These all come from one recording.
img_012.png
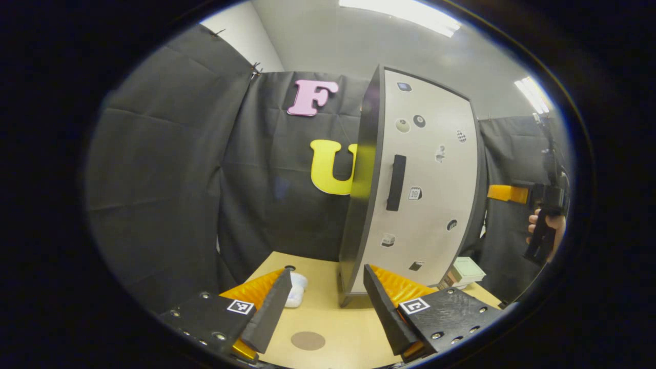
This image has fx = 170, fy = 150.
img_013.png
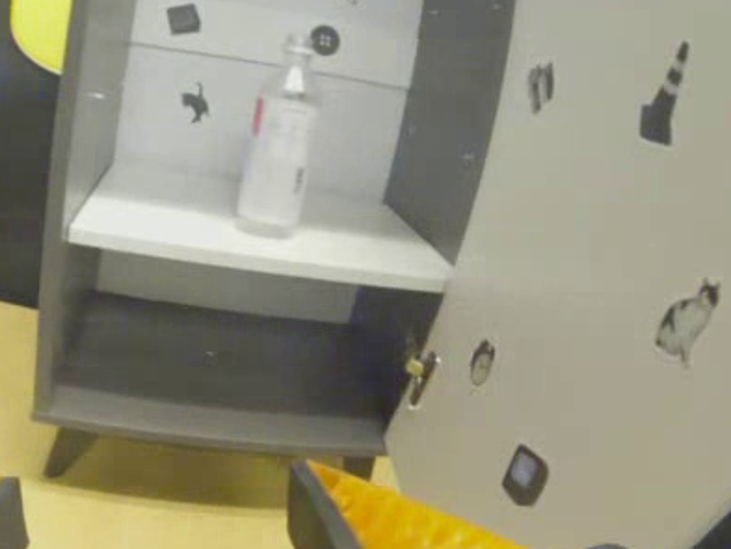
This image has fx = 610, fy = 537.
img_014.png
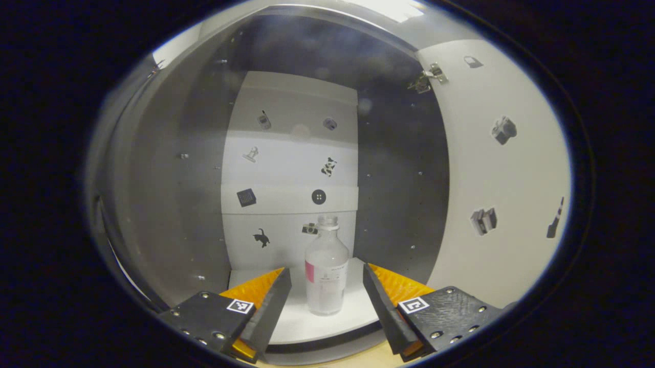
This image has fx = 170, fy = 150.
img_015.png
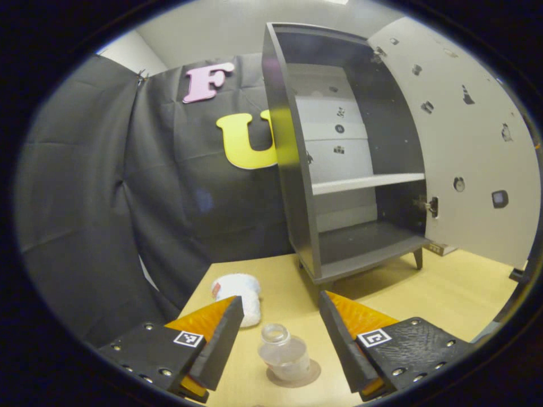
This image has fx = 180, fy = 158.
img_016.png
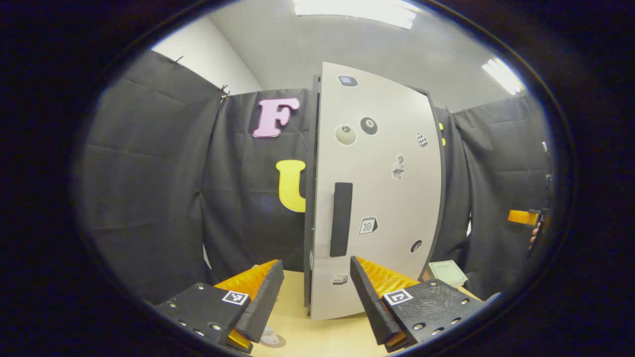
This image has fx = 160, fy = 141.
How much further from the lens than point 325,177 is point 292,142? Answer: 0.528 meters
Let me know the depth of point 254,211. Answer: 0.857 meters
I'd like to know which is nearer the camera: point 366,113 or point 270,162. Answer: point 366,113
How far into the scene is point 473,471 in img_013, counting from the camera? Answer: 0.447 meters
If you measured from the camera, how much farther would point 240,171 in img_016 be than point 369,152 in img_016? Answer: 0.508 meters
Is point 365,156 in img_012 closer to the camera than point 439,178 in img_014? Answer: no
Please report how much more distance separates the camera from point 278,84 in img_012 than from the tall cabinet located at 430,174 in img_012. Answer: 0.479 meters
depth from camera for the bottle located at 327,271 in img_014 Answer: 0.189 meters
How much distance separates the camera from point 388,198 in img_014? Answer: 0.362 meters
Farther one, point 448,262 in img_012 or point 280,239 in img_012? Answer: point 280,239 in img_012
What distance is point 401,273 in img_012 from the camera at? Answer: 0.423 meters
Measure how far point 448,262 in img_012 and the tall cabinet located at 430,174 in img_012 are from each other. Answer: 0.385 meters
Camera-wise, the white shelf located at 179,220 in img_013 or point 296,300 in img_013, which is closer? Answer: the white shelf located at 179,220 in img_013
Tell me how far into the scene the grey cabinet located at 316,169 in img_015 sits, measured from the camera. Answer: 0.629 meters
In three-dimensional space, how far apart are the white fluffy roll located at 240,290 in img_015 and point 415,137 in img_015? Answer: 0.679 meters
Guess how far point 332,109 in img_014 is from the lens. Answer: 0.444 meters
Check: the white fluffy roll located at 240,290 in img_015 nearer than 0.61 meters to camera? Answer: yes
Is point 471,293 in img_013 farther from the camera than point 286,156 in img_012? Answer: no
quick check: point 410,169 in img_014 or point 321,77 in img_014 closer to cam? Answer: point 410,169 in img_014
